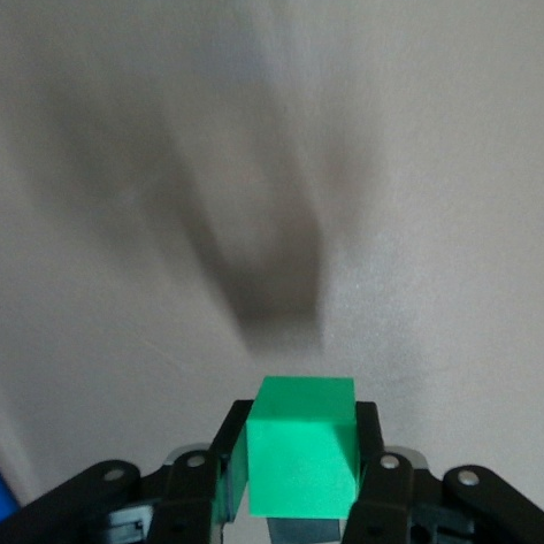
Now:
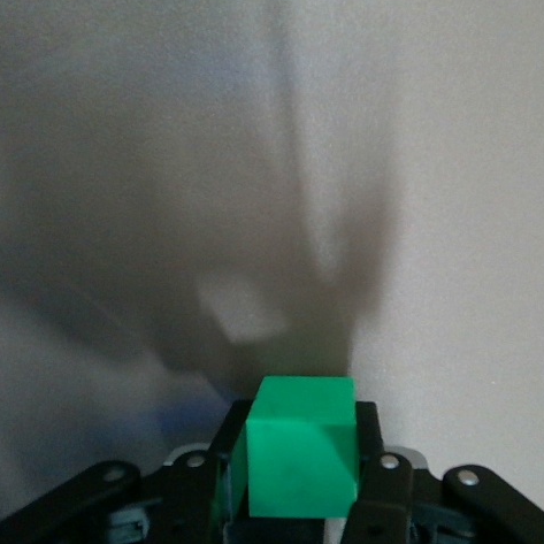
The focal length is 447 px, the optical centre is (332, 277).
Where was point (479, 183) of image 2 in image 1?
[437, 239]
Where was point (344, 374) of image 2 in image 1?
[347, 391]
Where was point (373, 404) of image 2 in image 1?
on the gripper
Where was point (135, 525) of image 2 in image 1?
on the gripper
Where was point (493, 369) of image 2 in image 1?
[471, 380]
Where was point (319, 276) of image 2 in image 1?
[317, 320]
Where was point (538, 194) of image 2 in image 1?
[488, 243]
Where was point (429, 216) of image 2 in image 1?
[399, 268]
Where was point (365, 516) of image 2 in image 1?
on the gripper
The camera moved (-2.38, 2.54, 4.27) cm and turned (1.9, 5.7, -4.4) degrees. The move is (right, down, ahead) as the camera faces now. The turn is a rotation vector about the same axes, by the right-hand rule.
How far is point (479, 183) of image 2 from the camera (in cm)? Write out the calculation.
Same point in image 1: (437, 239)
Lens distortion: small
Corrected for the turn = (437, 239) rotated by (-1.9, -5.7, 4.4) degrees = (393, 261)
Shift in x = 393 - 479 = -86 px
Pixels from centre = 393 - 332 = 61 px
Depth = (focal length · move right - pixels from centre · move ahead) / shift = (447 · (-2.38) - 61 · 4.27) / (-86) = (-1063.86 - 260.47) / (-86) = -1324.33 / (-86) = 15.4 cm
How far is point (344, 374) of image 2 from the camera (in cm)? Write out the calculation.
Same point in image 1: (347, 391)
Lens distortion: small
Corrected for the turn = (347, 391) rotated by (-1.9, -5.7, 4.4) degrees = (293, 406)
Shift in x = 293 - 344 = -51 px
Pixels from centre = 293 - 332 = -39 px
Depth = (focal length · move right - pixels from centre · move ahead) / shift = (447 · (-2.38) - (-39) · 4.27) / (-51) = (-1063.86 - (-166.53)) / (-51) = -897.33 / (-51) = 17.6 cm
